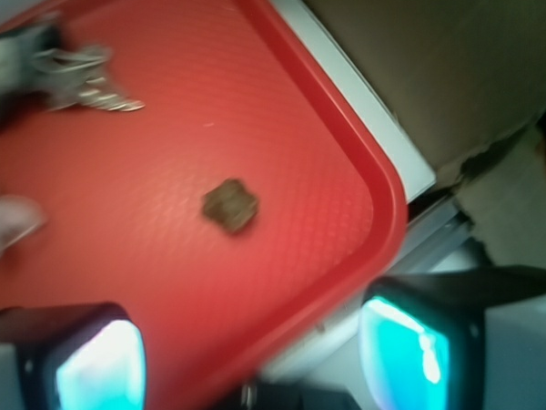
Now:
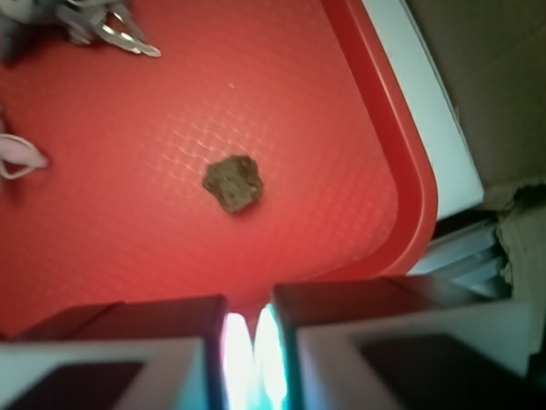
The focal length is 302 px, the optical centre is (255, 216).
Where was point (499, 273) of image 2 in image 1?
[470, 235]
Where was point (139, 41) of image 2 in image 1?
[120, 98]
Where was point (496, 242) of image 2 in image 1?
[458, 210]
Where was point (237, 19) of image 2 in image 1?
[202, 70]
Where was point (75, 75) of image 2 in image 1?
[61, 137]
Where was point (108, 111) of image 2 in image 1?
[99, 165]
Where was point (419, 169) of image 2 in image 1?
[382, 164]
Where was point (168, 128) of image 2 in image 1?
[160, 170]
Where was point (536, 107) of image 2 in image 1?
[459, 94]
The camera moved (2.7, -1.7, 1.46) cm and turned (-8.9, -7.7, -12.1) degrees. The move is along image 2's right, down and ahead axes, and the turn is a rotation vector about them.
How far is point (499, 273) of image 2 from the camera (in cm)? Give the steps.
In image 1: (470, 235)
Lens distortion: too large to triangulate
Depth ≈ 18.7 cm
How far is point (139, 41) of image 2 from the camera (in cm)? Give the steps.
In image 1: (120, 98)
Lens distortion: too large to triangulate
Depth ≈ 18.0 cm
